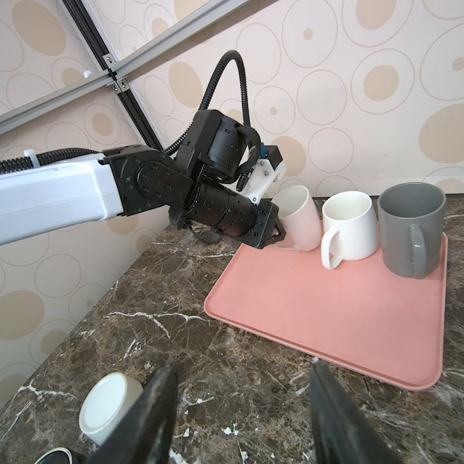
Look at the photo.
Input: If the robot picked up the grey ceramic mug at (410, 229), would it need to carry it left or right to reach the pinkish-white ceramic mug at (298, 219)?
(A) left
(B) right
Output: (A) left
Input: Judging by the photo, are the gripper fingertips left of the flat pink plastic tray at (335, 306) or right of it?
(A) left
(B) right
Output: (A) left
Input: To be placed on the white ceramic mug at (350, 229), does the flat pink plastic tray at (335, 306) have to go down or up in the frame?
(A) down
(B) up
Output: (B) up
Input: Considering only the image's vertical axis, to reach the flat pink plastic tray at (335, 306), which way does the pinkish-white ceramic mug at (298, 219) need to move?
(A) up
(B) down
Output: (B) down
Input: Should the gripper move to the right or to the left in order to line up with the white ceramic mug at (350, 229)?
(A) left
(B) right
Output: (B) right
Input: Please state whether the flat pink plastic tray at (335, 306) is down or up from the grey ceramic mug at (410, 229) in the image frame.
(A) up
(B) down
Output: (B) down
